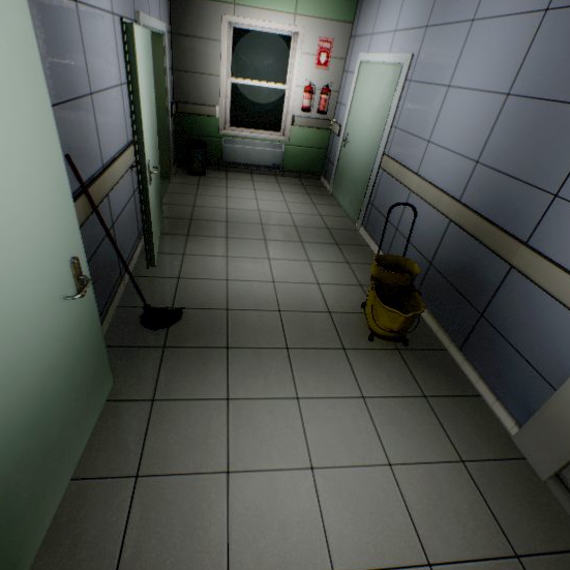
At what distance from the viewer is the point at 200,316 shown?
9.69 ft

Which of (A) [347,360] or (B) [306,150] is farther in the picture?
(B) [306,150]

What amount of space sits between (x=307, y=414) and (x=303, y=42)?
20.0 feet

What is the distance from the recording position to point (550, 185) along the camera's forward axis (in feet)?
7.35

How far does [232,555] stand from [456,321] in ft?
8.15

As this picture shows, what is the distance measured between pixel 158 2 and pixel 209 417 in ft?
17.4

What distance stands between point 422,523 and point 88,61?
3.50 m

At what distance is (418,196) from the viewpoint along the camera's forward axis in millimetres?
3567

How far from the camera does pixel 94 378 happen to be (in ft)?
6.15

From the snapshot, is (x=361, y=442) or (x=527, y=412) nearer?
(x=361, y=442)

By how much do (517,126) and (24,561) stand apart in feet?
12.5

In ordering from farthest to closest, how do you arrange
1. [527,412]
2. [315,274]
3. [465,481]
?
1. [315,274]
2. [527,412]
3. [465,481]

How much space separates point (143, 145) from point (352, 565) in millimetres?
3205

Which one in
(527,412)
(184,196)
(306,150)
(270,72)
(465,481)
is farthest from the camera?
(306,150)

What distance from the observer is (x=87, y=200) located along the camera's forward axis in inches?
82.6

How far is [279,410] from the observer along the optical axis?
227cm

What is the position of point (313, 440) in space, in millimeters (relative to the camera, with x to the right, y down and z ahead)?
(181, 1002, 2124)

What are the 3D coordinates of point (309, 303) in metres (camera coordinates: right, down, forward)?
(0.24, 0.19, 3.36)

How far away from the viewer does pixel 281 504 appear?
1778 mm

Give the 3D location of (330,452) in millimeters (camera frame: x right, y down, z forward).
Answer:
(280, 1054, 2071)

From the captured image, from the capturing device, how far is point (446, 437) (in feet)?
7.57

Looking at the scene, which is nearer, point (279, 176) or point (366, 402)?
point (366, 402)

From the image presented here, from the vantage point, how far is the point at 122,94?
295 cm
